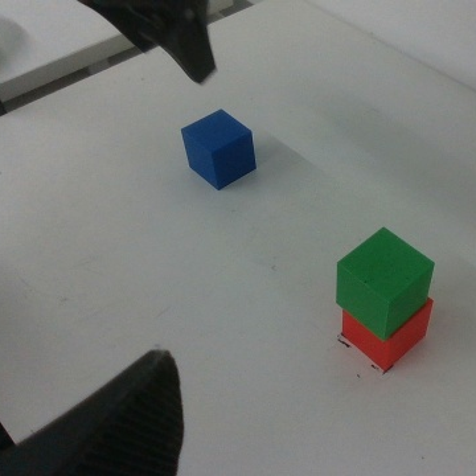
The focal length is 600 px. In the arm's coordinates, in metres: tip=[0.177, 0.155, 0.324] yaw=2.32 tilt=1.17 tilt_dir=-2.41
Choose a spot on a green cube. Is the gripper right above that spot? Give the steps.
Green cube: at (386, 270)
Where the gripper would land: below the image
Gap right in the image ≈ 0.039 m
Gap up in the image ≈ 0.226 m
Image right, in the arm's axes = (cos(yaw), sin(yaw)) = (cos(2.32), sin(2.32)) = (-0.681, 0.732)
Image up, in the arm's axes = (-sin(yaw), cos(yaw)) = (-0.732, -0.681)
Move = gap right · image right + gap up · image up = 0.039 · (-0.681, 0.732) + 0.226 · (-0.732, -0.681) = (-0.192, -0.125) m
New position = tip + move = (0.177, 0.155) + (-0.192, -0.125) = (-0.015, 0.030) m
Length of the move = √((-0.192)² + (-0.125)²) = 0.229 m
Lined up (within 0.02 m)? 0.229 ≥ 0.02, so no
